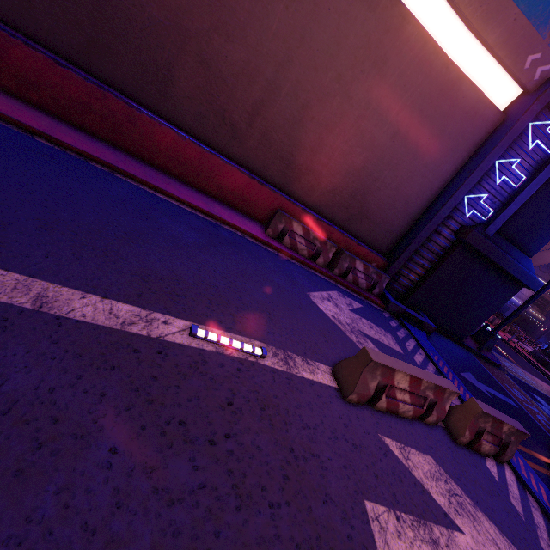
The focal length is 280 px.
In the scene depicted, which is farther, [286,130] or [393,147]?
[393,147]

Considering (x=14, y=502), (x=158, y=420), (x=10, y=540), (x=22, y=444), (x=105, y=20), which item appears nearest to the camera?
(x=10, y=540)

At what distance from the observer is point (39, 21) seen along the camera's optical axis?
6.50m

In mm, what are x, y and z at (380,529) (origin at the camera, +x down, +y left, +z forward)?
(2727, -1127, 2943)

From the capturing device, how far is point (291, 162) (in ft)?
31.9

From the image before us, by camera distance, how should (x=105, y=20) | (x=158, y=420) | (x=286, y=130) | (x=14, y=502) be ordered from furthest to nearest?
(x=286, y=130)
(x=105, y=20)
(x=158, y=420)
(x=14, y=502)

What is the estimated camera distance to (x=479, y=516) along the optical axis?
13.2 feet

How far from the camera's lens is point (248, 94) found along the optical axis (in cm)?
844

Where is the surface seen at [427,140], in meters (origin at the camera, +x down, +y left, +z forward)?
(-4.86, -5.51, 9.93)

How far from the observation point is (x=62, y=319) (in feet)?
9.38

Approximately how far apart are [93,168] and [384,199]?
961 cm

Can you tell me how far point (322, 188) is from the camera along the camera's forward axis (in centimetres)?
1035

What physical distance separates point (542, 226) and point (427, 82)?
7.48m

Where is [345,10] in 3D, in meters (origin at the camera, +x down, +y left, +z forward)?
(-7.56, -2.00, 7.87)

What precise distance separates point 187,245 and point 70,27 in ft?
20.8

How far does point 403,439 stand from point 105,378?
177 inches

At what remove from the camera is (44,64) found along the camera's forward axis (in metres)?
6.53

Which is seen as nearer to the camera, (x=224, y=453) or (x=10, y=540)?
(x=10, y=540)

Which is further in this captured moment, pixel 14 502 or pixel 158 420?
pixel 158 420

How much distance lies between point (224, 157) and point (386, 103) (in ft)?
18.7

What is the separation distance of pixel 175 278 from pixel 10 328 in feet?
7.38

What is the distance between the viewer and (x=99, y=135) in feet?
25.0

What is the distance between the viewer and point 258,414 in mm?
3270
